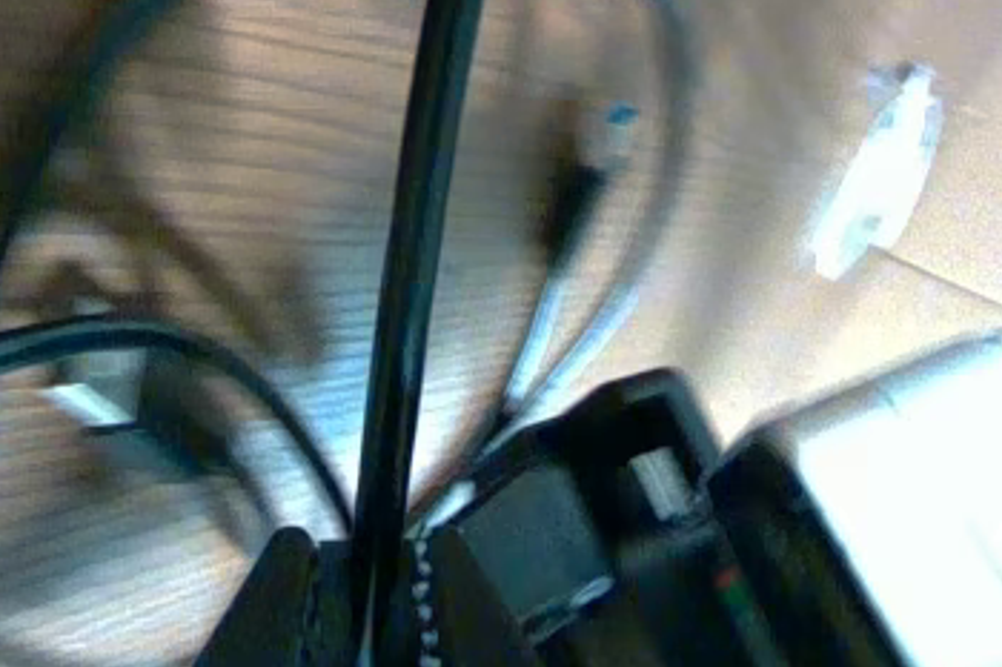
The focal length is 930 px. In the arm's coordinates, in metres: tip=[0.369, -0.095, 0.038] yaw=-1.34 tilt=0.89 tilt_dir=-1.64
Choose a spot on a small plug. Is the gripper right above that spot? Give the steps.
Small plug: pixel (596, 135)
Spot straight below the gripper: (362, 579)
Gap right in the picture ≈ 0.139 m
Gap up in the picture ≈ -0.033 m (as if seen from straight overhead; perspective puts the point's pixel above the landing spot)
Picture right, in the arm's axes = (cos(yaw), sin(yaw)) = (cos(-1.34), sin(-1.34)) = (0.229, -0.973)
Picture up, in the arm's axes = (-sin(yaw), cos(yaw)) = (0.973, 0.229)
Move = gap right * picture right + gap up * picture up = 0.139 * (0.229, -0.973) + (-0.033) * (0.973, 0.229) = (0.000, -0.143) m
Target = tip + move = (0.369, -0.095) + (0.000, -0.143) = (0.369, -0.238) m
Distance to move = sqrt(0.000^2 + (-0.143)^2) = 0.143 m
Lined up (within 0.02 m)? 0.143 >= 0.02, so no
